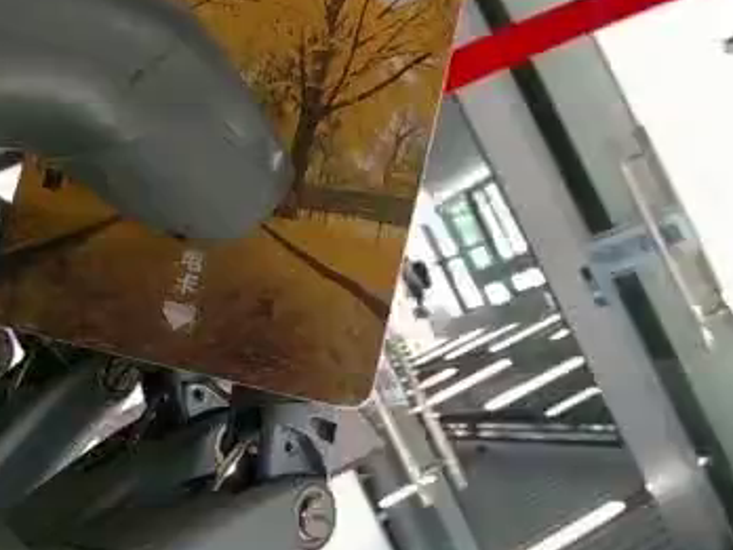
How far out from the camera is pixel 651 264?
11.705ft

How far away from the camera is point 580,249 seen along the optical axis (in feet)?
13.331

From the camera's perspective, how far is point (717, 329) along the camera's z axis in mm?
3406

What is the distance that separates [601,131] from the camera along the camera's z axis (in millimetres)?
3552

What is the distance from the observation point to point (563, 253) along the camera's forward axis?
13.748 ft

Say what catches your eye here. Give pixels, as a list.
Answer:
- card (270, 95)

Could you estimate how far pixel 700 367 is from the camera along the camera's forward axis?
3.590 meters

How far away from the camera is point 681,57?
338.8cm

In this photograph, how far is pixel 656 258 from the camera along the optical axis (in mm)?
3534
